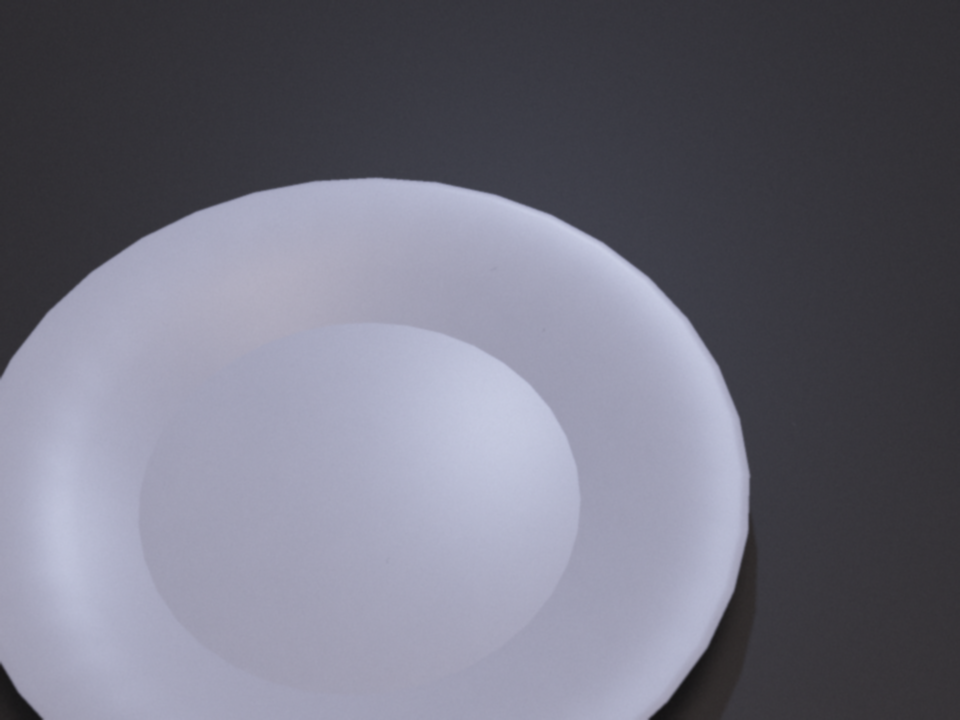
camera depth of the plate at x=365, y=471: 61.4 centimeters.
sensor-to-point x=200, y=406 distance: 62.9 centimeters.
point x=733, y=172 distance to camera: 69.3 centimeters.
